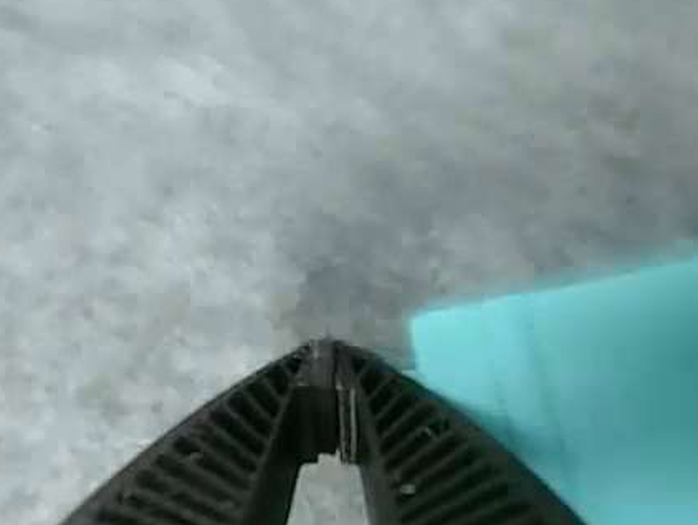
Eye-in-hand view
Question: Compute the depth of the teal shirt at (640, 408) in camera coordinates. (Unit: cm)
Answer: 11.0 centimeters

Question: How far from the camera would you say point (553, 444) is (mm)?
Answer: 114 millimeters

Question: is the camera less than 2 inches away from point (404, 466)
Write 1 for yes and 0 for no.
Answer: 0

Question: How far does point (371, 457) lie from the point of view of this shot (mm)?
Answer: 101 millimeters

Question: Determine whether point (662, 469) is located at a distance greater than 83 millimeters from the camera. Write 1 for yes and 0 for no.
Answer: 1

